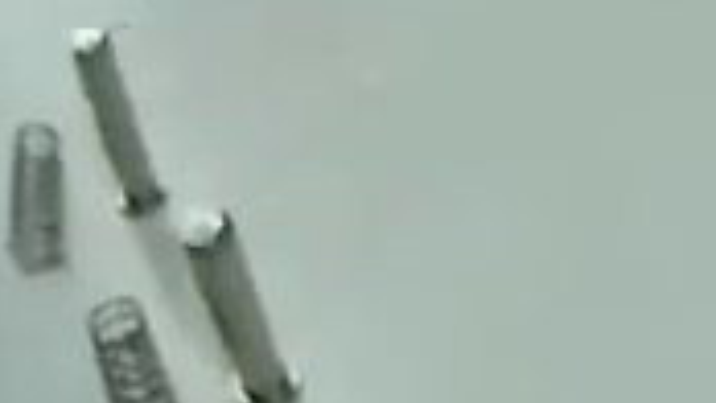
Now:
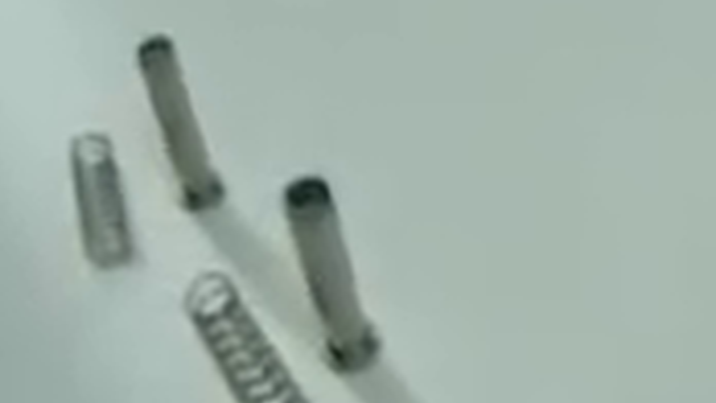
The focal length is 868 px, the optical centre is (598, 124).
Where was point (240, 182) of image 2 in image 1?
[185, 190]
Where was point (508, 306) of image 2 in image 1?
[448, 357]
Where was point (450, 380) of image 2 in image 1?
out of view
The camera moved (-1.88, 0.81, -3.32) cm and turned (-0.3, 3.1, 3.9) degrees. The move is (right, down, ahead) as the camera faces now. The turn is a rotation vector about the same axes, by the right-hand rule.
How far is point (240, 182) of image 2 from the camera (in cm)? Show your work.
Same point in image 1: (185, 190)
Lens distortion: too large to triangulate
Depth ≈ 26.5 cm
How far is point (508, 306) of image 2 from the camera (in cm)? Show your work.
Same point in image 1: (448, 357)
Lens distortion: too large to triangulate
Depth ≈ 23.4 cm
